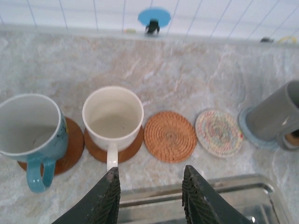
What is the distance between the camera and the blue cup at (30, 125) (m)? Answer: 0.274 m.
Sideways distance, fingertips to the blue cup at (30, 125) (m)? Answer: Left 0.181 m.
In this picture, the steel tray at (224, 186) is left of the gripper or right? Answer: Right.
What is the remaining forward travel for the fingers to reach the steel tray at (224, 186) (m)? Answer: 0.163 m.
How big a vertical shift, in the gripper's own frame, aims the gripper at the steel tray at (224, 186) (m)? Answer: Down 0.198 m.
Does the ray from the fingers go within 0.041 m of the white cup at (113, 116)? (Y/N) Answer: N.
How far forward until the jaws are level with the white cup at (113, 116) (m)? Answer: 0.208 m.
